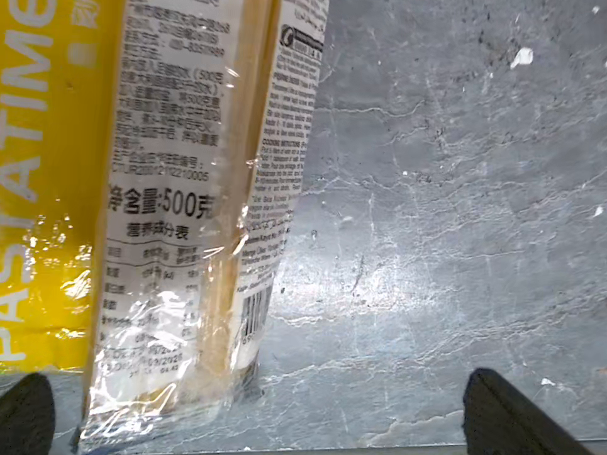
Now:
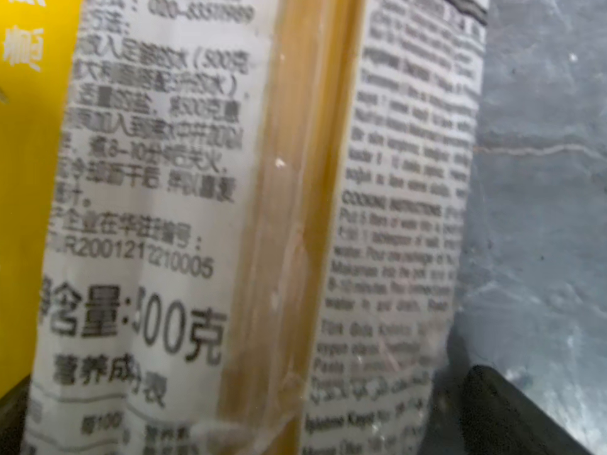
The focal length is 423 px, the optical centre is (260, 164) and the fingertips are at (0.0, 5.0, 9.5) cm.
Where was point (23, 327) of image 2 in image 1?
[91, 223]
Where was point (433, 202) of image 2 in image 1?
[297, 140]
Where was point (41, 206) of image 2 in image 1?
[101, 150]
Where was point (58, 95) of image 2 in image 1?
[107, 85]
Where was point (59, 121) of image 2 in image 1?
[112, 102]
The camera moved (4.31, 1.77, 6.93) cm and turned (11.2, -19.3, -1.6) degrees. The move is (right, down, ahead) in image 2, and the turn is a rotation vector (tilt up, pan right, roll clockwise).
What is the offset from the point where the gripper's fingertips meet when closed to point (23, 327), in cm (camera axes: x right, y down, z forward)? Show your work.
In image 1: (91, 223)
Lens distortion: small
Without the rotation = (91, 223) rotated by (-11.2, 19.3, 1.6) degrees = (236, 301)
Shift in x = 236 − 23 = 213 px
Pixels from centre = 236 − 260 = -24 px
Depth = (focal length × move right − pixels from centre × move ahead) ÷ shift = (423 × 4.31 − (-24) × 6.93) ÷ 213 = (1823.13 − (-166.32)) ÷ 213 = 1989.45 ÷ 213 = 9.3 cm
Right of the camera ≈ -5.2 cm
Down from the camera ≈ 3.4 cm
From the fingertips = (right, down, depth) − fingertips = (-5.2, 3.4, 9.3) − (0.0, 5.0, 9.5) = (-5.2, -1.6, -0.2) cm
Is that point where the fingertips would close? no
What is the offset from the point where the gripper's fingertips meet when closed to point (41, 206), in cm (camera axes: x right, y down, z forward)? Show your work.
In image 1: (101, 150)
Lens distortion: small
Without the rotation = (101, 150) rotated by (-11.2, 19.3, 1.6) degrees = (249, 230)
Shift in x = 249 − 41 = 208 px
Pixels from centre = 249 − 260 = -11 px
Depth = (focal length × move right − pixels from centre × move ahead) ÷ shift = (423 × 4.31 − (-11) × 6.93) ÷ 208 = (1823.13 − (-76.23)) ÷ 208 = 1899.36 ÷ 208 = 9.1 cm
Right of the camera = (x − centre x) × depth ÷ focal length = (41 − 260) × 9.1 ÷ 423 = -4.7 cm
Down from the camera = (y − centre y) × depth ÷ focal length = (206 − 164) × 9.1 ÷ 423 = 0.9 cm
From the fingertips = (right, down, depth) − fingertips = (-4.7, 0.9, 9.1) − (0.0, 5.0, 9.5) = (-4.7, -4.1, -0.4) cm
Is that point where the fingertips would close? no
